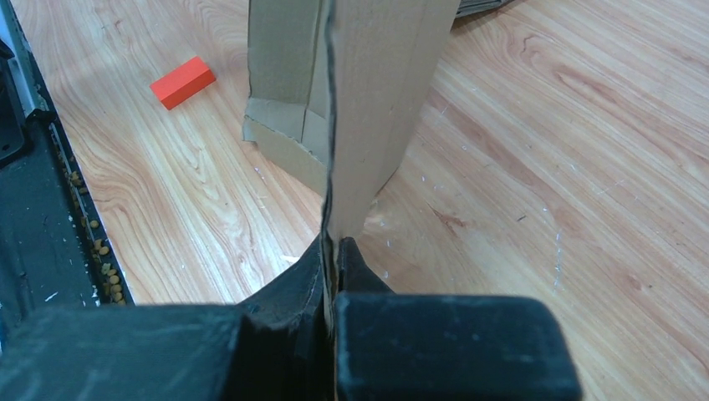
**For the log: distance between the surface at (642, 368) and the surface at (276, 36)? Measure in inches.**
Around 12.0in.

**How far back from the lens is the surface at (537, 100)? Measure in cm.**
Around 27.6cm.

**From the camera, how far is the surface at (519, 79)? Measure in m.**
Around 0.287m.

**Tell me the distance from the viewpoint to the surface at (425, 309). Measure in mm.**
Around 33mm.

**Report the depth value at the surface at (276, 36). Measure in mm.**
Around 258mm.

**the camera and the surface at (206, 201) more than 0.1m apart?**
Yes.

